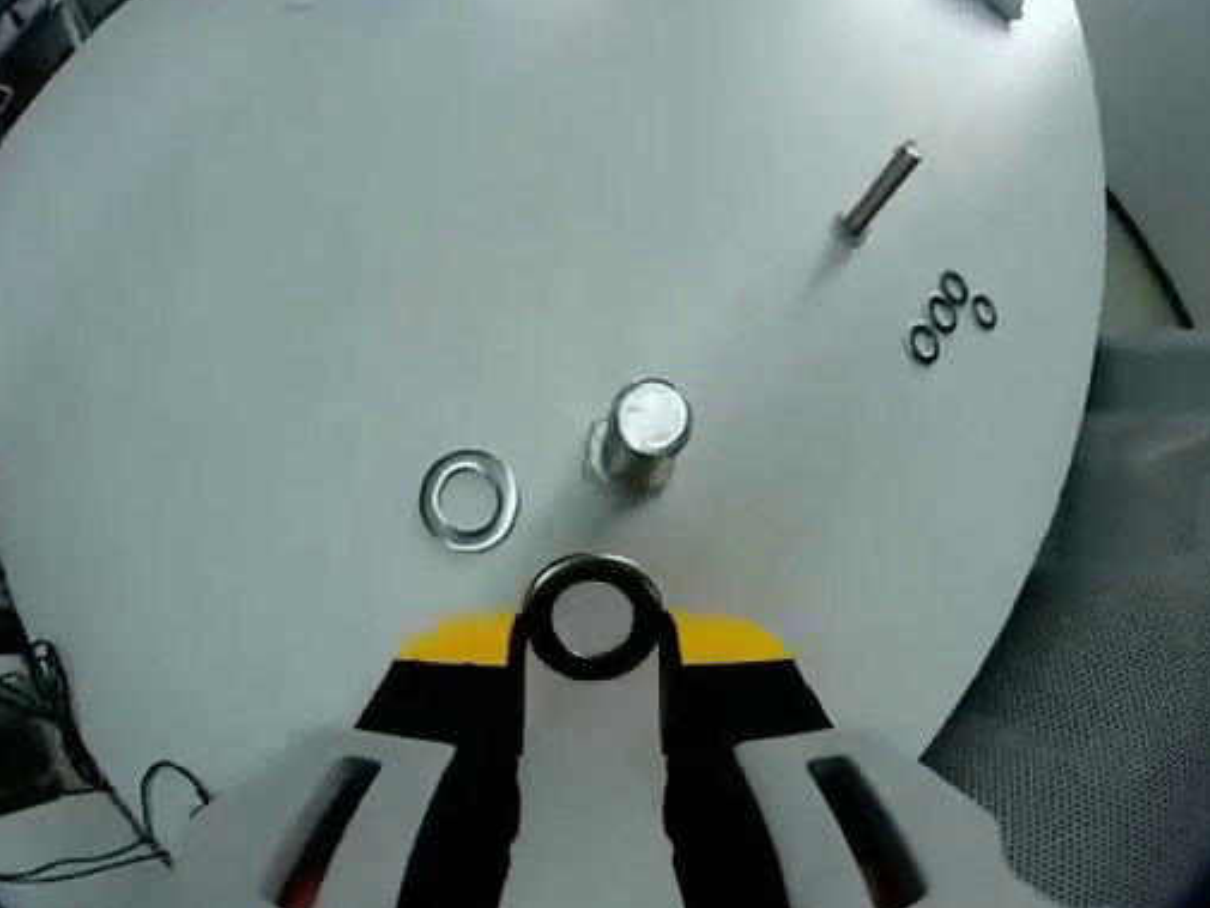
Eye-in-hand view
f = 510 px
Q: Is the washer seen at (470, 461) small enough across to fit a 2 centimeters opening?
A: No
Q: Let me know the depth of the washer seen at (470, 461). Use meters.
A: ~0.178 meters
